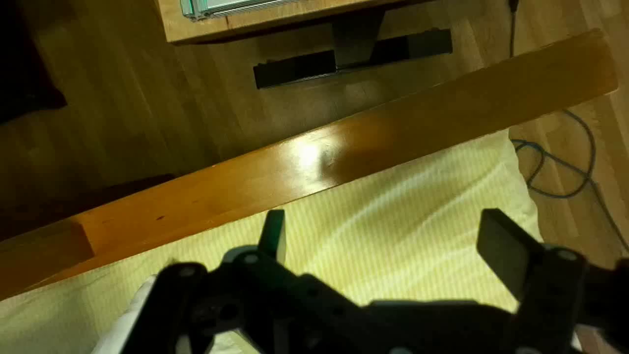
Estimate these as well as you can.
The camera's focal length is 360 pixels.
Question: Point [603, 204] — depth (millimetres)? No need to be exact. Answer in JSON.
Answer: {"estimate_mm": 1189}

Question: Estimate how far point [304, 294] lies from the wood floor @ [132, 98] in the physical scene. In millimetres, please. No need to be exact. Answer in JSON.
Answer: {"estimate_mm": 1354}

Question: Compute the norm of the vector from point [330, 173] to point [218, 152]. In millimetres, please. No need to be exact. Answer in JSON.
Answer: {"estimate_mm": 942}

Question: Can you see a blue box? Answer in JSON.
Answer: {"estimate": false}

